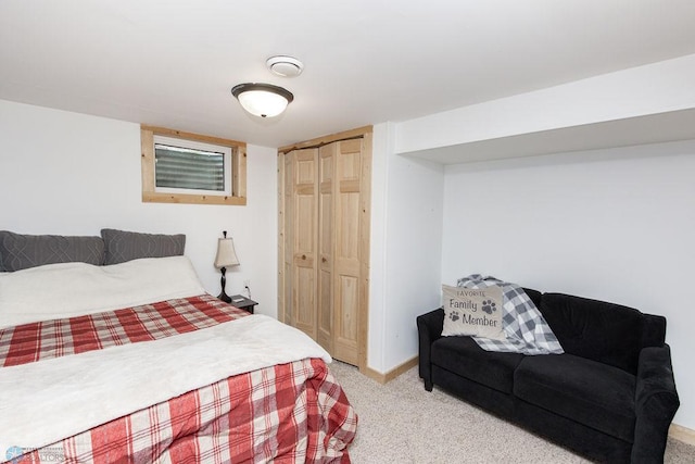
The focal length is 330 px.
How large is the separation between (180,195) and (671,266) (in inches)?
149

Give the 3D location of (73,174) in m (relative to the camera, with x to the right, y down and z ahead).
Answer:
(-2.10, -0.44, 2.50)

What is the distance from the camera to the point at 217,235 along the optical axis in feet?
10.8

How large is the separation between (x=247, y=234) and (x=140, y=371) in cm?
233

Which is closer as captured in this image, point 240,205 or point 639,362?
point 639,362

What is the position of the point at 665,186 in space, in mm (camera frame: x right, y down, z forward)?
(2059, -296, 2117)

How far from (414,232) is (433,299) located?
0.78m

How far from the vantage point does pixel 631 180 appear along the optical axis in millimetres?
2234

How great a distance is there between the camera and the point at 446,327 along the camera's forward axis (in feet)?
8.41

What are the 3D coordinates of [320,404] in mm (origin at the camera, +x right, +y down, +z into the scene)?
(-138, 895, 1692)

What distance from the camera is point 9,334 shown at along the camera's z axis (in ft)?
5.55

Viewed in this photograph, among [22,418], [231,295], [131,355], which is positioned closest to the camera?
[22,418]

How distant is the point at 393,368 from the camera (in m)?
2.79

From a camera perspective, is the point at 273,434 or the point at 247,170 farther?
the point at 247,170

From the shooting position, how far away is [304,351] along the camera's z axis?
5.26 feet

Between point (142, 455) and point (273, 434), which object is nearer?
point (142, 455)

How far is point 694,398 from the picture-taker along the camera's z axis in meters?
2.05

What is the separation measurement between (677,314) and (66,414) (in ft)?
10.4

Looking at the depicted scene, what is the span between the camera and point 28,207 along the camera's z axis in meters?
2.34

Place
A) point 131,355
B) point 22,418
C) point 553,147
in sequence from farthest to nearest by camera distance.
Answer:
point 553,147, point 131,355, point 22,418

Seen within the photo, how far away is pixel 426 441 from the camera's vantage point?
6.56ft

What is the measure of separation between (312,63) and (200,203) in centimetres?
206

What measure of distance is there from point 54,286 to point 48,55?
1319mm
